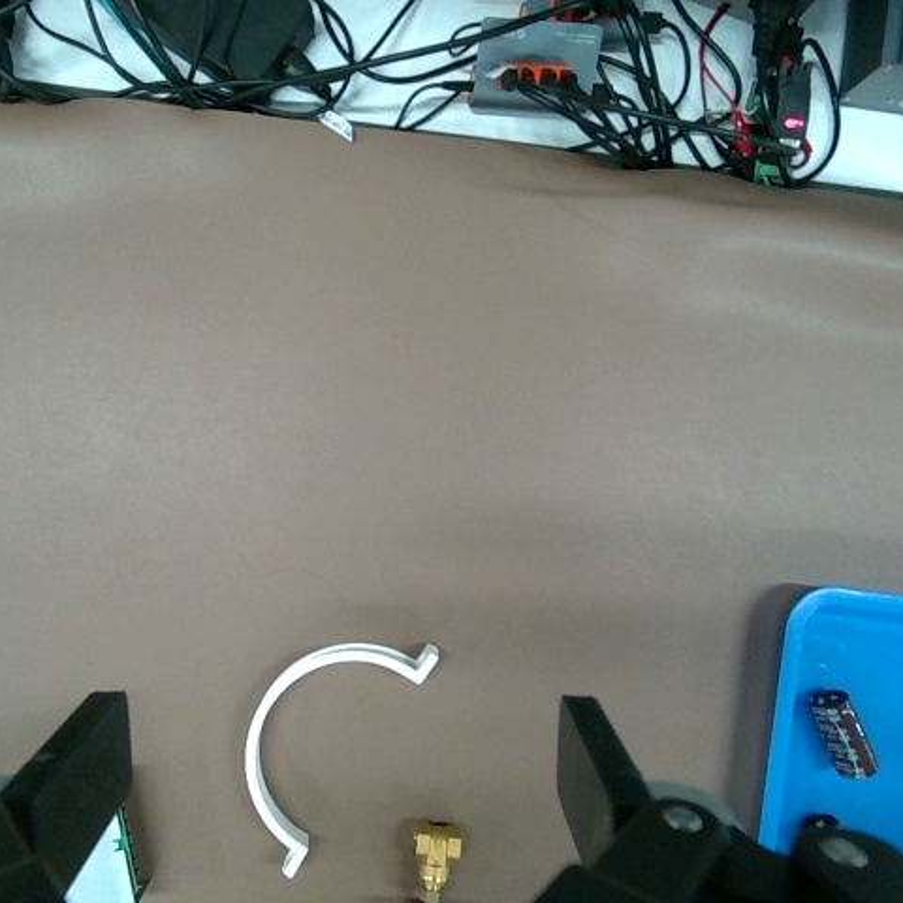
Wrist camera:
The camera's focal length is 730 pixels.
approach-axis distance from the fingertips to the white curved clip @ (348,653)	37.2cm.
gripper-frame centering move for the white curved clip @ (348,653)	Left 2.1cm, down 11.6cm.
